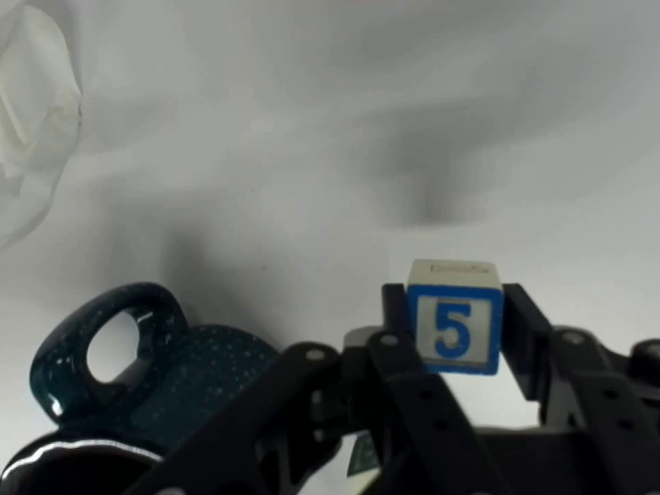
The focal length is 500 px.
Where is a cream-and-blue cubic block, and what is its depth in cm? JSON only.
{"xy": [456, 331], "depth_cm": 15.6}
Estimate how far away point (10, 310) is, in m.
0.281
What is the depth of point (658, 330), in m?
0.226
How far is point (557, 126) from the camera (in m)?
0.202
